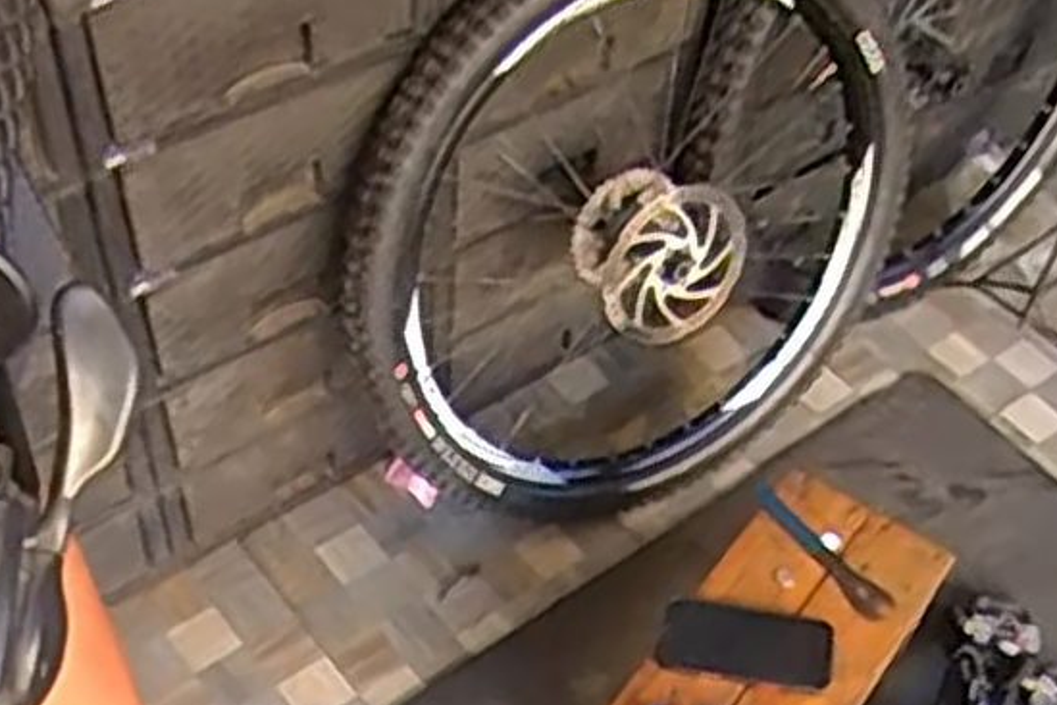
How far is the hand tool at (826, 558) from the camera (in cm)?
149.2
